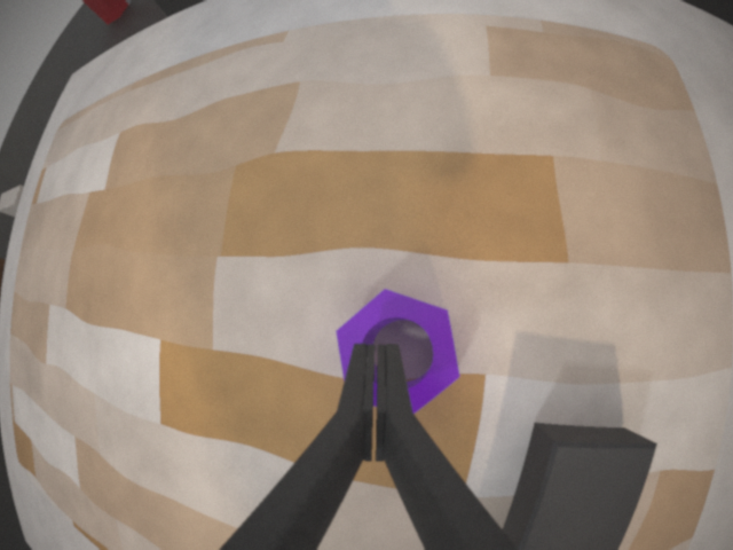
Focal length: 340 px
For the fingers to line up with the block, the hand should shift 6.7 cm right.
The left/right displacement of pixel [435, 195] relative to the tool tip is 2.4 cm right.
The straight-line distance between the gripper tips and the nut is 2.4 cm.
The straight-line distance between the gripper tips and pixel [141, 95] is 27.4 cm.
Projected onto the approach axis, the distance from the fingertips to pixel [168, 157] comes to 10.4 cm.
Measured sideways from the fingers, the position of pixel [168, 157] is 13.0 cm left.
